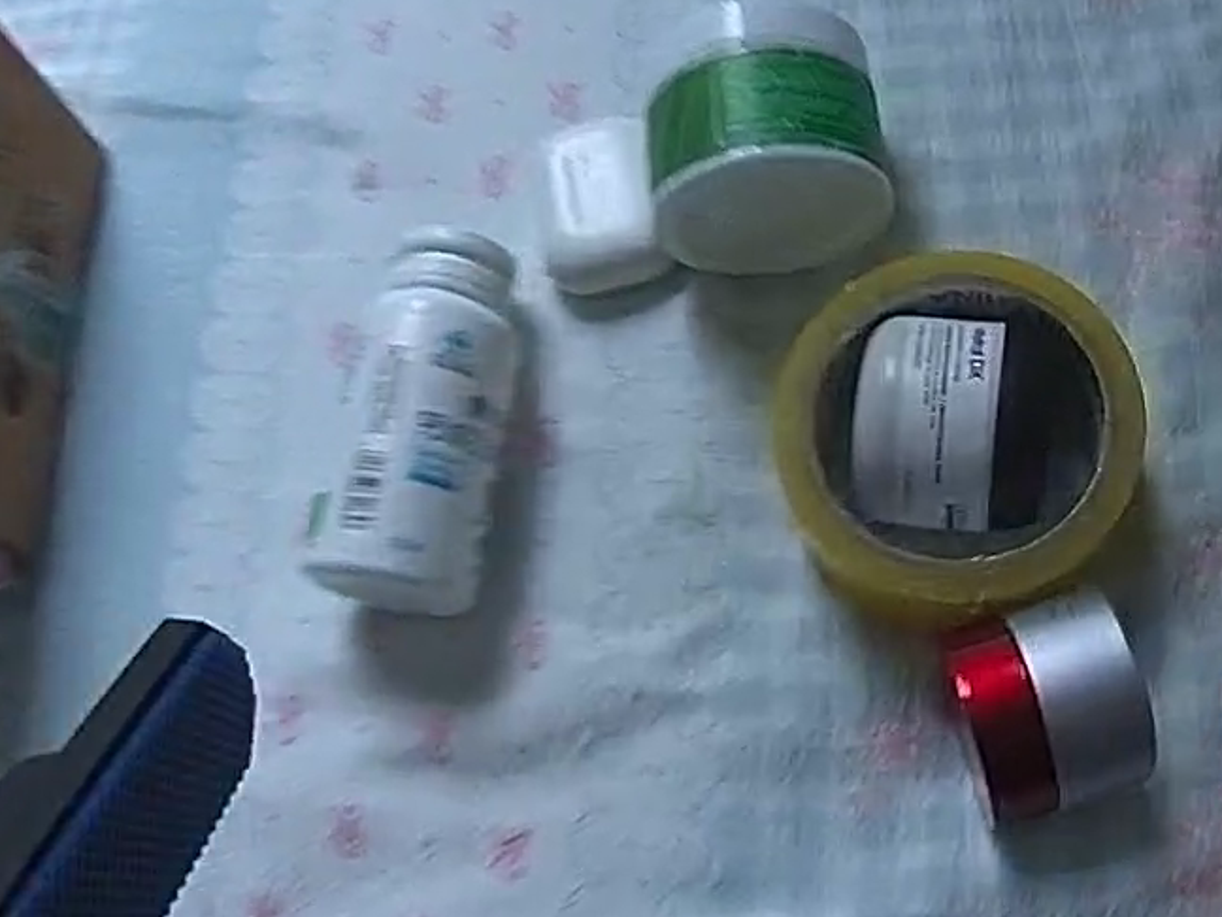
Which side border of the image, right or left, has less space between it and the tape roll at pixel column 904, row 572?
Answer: Right.
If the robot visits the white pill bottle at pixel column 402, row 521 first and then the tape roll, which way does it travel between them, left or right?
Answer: Right.
